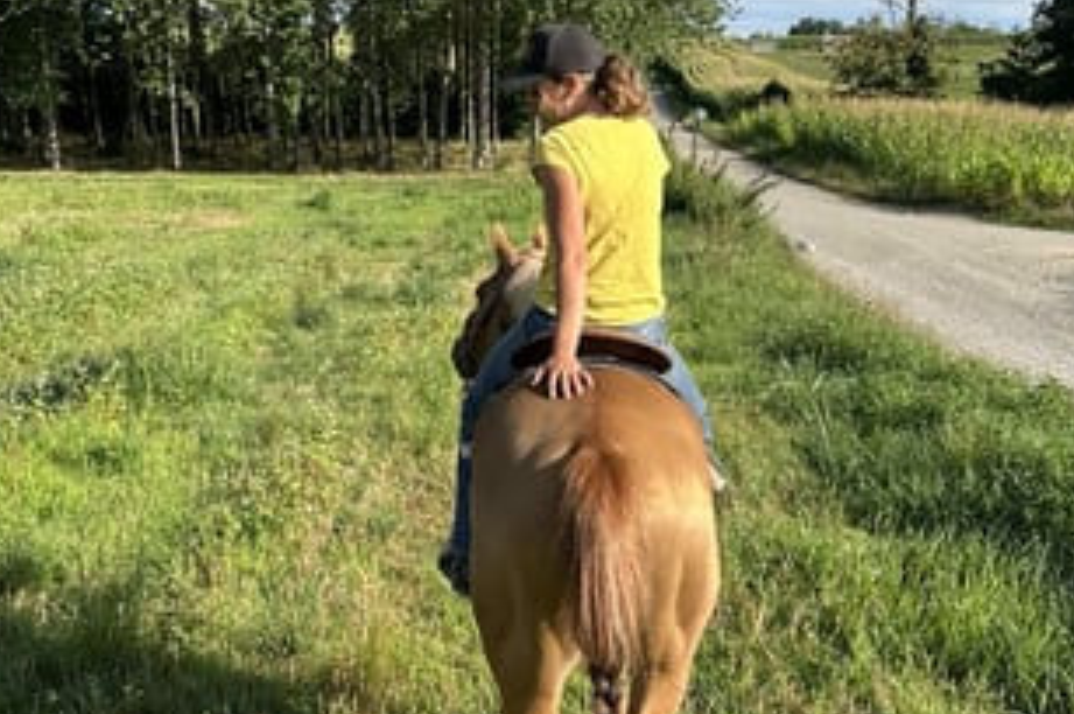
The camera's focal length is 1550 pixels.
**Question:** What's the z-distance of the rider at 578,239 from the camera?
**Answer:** roughly 11.8 ft

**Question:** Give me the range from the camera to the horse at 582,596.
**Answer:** roughly 10.6 ft

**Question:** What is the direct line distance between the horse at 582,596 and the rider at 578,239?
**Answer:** roughly 2.9 ft

